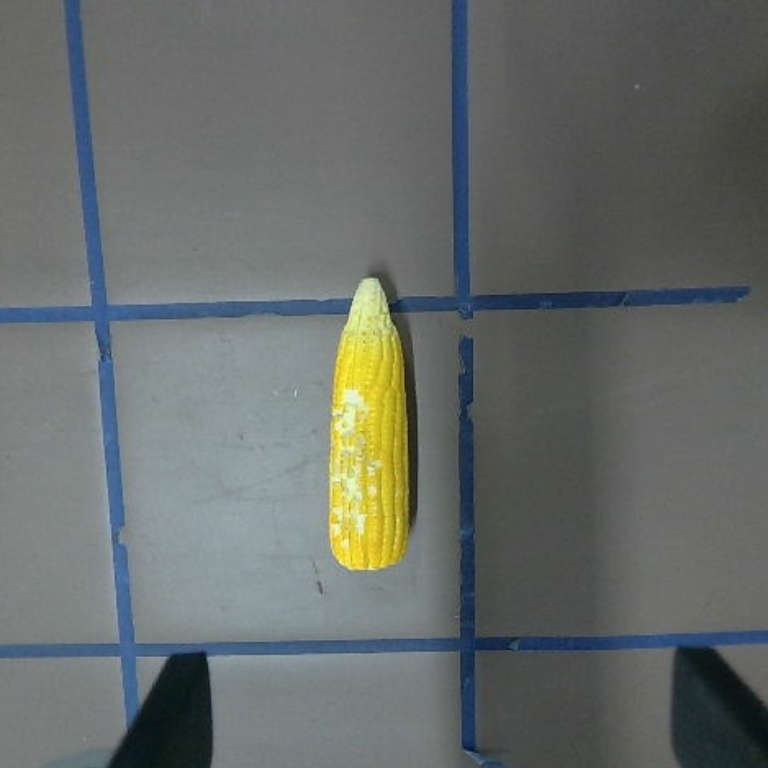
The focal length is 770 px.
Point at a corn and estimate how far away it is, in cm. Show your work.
Position in the image: (369, 416)
Opposite edges: (369, 279), (369, 569)
Apparent size = 569 - 279 = 290 px
Actual size ≈ 18.0 cm
Distance = focal length × actual size / apparent size = 770 × 18.0 / 290 = 47.8 cm
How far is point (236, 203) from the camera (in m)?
0.485
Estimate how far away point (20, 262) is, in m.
0.494
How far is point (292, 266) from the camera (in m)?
0.493
